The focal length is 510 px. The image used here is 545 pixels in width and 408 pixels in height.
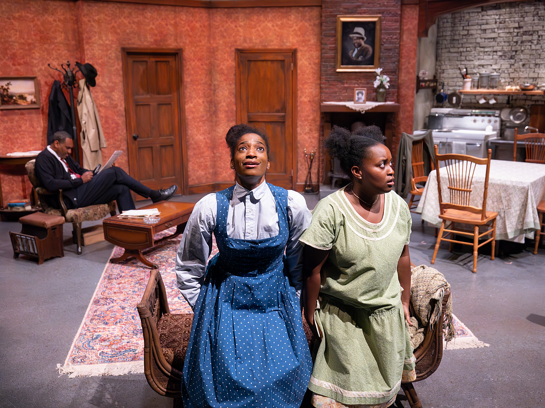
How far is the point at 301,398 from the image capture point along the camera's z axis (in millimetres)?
2067

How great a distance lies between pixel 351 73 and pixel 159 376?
6131 millimetres

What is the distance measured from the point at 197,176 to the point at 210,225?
5906mm

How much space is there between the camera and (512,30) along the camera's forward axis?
803cm

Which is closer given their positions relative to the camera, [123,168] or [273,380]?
[273,380]

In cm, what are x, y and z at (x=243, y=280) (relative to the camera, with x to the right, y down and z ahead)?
(-11, 31, 203)

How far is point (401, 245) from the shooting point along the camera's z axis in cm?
206

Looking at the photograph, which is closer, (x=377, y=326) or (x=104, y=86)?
(x=377, y=326)

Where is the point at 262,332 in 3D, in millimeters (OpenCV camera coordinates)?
(-39, 514, 2012)

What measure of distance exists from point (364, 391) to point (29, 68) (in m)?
6.11

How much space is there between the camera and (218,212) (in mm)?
2053

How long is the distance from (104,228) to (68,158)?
130 centimetres

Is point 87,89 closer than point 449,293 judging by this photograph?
No

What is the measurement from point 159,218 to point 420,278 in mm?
2868

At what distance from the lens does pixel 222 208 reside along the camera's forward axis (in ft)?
6.74

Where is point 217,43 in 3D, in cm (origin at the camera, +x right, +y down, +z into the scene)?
(-83, -240, 758)

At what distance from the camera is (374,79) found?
7.49 meters

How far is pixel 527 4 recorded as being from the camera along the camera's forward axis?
7847 mm

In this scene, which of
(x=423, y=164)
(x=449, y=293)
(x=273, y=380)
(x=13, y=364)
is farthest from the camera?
(x=423, y=164)

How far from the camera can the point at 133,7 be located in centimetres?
687

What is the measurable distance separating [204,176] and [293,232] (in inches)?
234

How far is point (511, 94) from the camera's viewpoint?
8.23 metres

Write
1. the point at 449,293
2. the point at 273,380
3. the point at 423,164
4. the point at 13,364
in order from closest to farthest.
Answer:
the point at 273,380 < the point at 449,293 < the point at 13,364 < the point at 423,164
